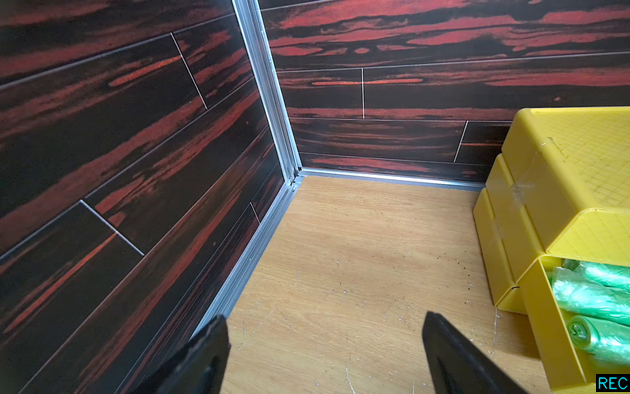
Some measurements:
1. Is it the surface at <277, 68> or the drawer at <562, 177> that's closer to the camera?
In this photo, of the surface at <277, 68> and the drawer at <562, 177>, the one closer to the camera is the drawer at <562, 177>.
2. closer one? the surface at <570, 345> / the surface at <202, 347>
Between the surface at <570, 345> and the surface at <202, 347>, the one closer to the camera is the surface at <202, 347>.
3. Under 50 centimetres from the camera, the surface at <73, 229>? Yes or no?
yes
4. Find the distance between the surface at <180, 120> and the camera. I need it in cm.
The estimated depth of the surface at <180, 120> from the camera is 35.3 centimetres.
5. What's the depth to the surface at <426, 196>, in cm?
The camera sees the surface at <426, 196> at a depth of 53.9 centimetres.
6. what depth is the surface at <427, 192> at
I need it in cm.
From the lens, the surface at <427, 192> is about 55.0 centimetres away.
